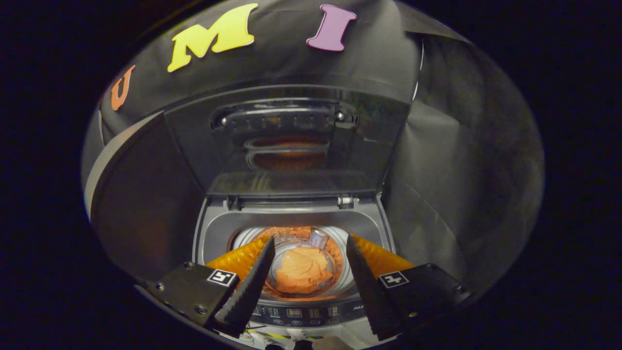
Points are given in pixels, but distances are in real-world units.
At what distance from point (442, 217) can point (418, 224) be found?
14.9 centimetres

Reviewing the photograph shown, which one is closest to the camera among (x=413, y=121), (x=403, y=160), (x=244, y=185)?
(x=244, y=185)

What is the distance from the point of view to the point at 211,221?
26.2cm

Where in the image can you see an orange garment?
(303, 270)

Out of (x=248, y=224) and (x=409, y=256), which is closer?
(x=248, y=224)

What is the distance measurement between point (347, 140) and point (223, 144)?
0.178 meters

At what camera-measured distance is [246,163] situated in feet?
0.743

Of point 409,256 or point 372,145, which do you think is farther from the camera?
point 409,256

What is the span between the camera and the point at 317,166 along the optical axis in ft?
0.818

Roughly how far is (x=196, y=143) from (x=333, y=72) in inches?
19.95

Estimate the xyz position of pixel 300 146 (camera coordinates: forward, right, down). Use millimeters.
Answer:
(216, -21, -56)

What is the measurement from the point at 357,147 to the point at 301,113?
0.102 metres

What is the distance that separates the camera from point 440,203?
1.656ft

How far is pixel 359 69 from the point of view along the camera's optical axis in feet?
1.367

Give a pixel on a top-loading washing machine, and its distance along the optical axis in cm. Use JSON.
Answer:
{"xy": [214, 229], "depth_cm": 26.5}

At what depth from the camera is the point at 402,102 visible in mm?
177

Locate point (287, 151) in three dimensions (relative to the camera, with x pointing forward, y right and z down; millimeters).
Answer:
(220, -39, -49)

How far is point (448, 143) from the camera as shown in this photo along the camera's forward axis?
423mm

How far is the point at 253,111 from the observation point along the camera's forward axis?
0.543 feet
